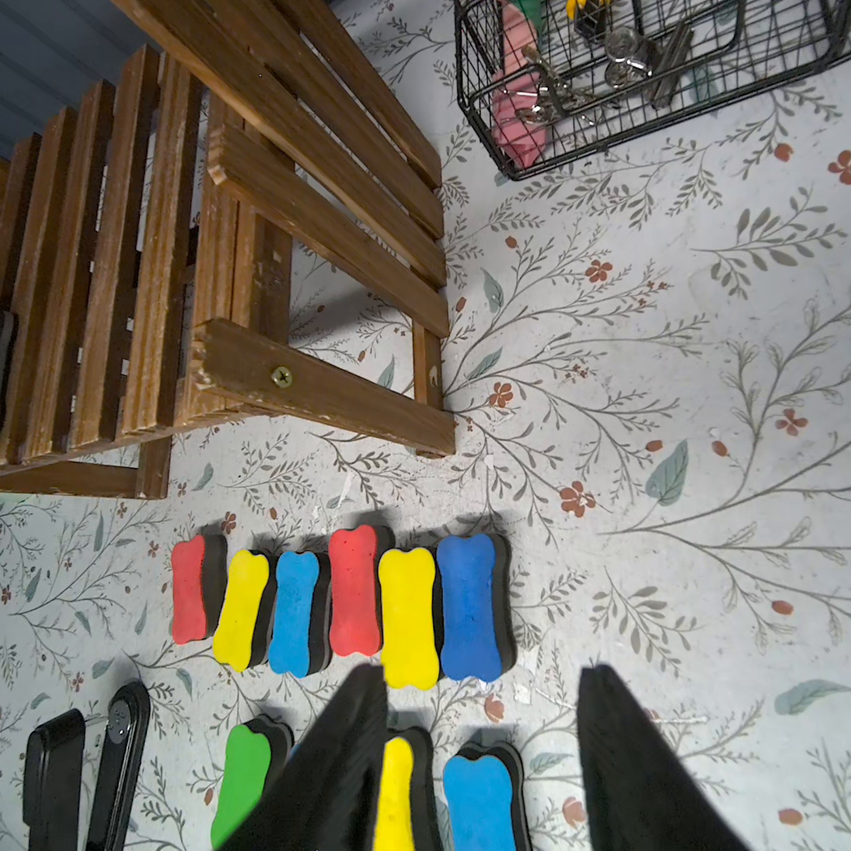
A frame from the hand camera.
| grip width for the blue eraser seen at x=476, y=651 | 3.5 centimetres |
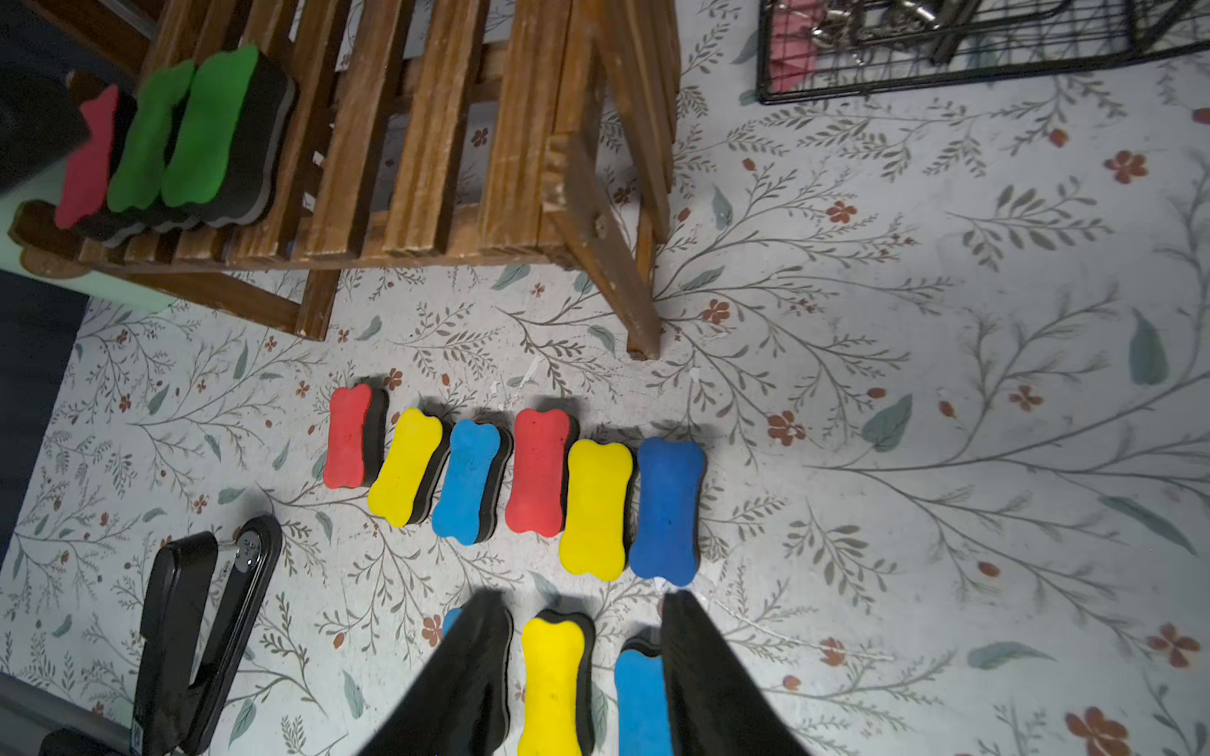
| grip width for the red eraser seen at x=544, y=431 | 3.3 centimetres |
